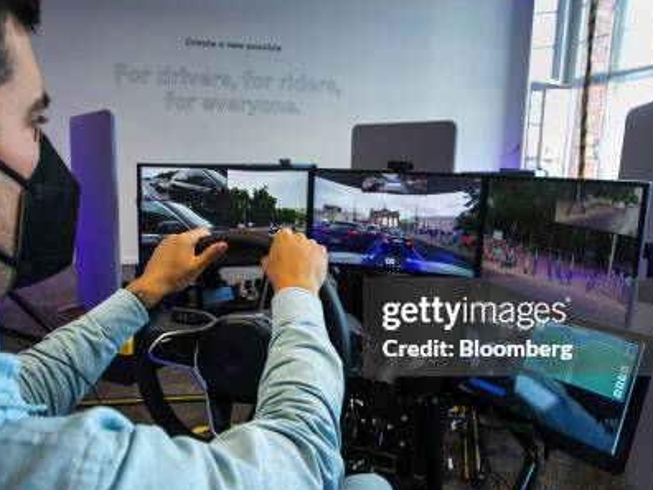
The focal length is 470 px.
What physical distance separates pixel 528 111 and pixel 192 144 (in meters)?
3.84

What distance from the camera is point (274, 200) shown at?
1.87m

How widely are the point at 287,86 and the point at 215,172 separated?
344cm

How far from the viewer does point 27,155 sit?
44 centimetres

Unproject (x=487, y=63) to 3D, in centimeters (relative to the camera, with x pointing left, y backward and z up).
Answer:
(-188, -570, 217)

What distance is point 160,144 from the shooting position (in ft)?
15.3

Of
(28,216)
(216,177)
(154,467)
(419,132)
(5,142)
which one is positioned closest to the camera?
(154,467)

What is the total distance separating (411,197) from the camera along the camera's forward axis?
67.6 inches

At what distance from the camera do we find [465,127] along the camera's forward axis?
5836 millimetres

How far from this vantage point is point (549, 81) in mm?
5664

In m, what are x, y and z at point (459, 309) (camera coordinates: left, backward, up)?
(-0.40, -1.54, -0.19)

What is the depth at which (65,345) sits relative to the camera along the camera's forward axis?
0.75m

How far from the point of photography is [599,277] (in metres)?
1.31

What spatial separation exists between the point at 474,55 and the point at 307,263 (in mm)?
5734

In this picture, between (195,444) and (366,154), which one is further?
(366,154)

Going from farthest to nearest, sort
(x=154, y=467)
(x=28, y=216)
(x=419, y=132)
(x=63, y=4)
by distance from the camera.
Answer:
1. (x=63, y=4)
2. (x=419, y=132)
3. (x=28, y=216)
4. (x=154, y=467)

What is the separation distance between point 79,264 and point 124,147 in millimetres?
2178

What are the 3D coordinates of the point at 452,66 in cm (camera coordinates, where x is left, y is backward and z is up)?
(-145, -558, 210)

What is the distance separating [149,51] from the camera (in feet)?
14.6

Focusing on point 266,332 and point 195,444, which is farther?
point 266,332

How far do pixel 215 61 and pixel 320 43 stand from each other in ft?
3.84

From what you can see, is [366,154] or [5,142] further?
[366,154]

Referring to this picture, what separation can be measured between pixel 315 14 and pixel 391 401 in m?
4.70
